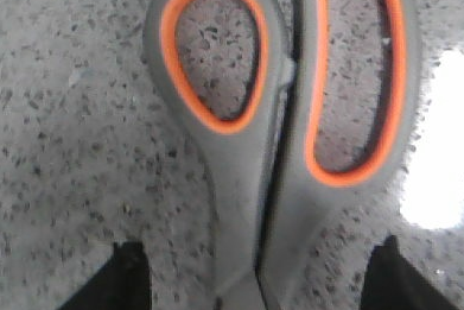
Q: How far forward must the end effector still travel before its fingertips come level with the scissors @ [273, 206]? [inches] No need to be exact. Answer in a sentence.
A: The forward offset of the scissors @ [273, 206] from the gripper's fingertips along the approach axis is 2 inches.
